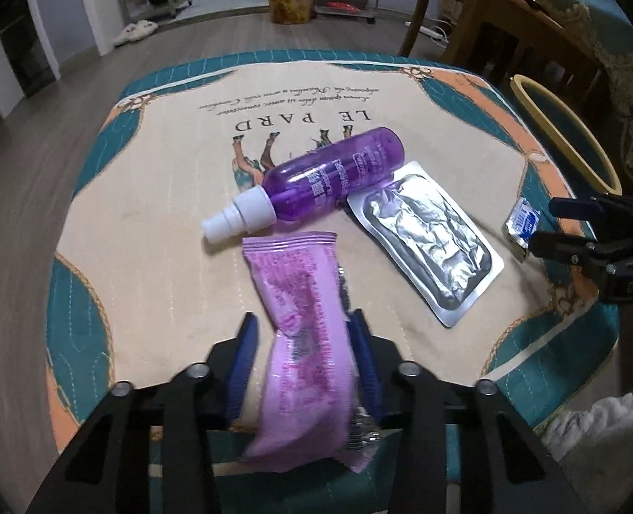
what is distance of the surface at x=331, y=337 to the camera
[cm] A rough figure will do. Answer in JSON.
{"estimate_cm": 10}
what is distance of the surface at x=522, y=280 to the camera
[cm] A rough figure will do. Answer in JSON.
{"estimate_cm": 15}
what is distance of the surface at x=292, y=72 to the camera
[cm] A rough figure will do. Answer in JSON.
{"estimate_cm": 23}
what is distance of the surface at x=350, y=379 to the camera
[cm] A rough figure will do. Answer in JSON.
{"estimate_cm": 10}
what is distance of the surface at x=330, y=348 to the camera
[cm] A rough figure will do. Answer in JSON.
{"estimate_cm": 10}
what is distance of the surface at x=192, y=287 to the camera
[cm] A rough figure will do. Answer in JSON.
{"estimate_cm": 13}
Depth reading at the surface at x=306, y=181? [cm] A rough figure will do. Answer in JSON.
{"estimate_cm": 13}
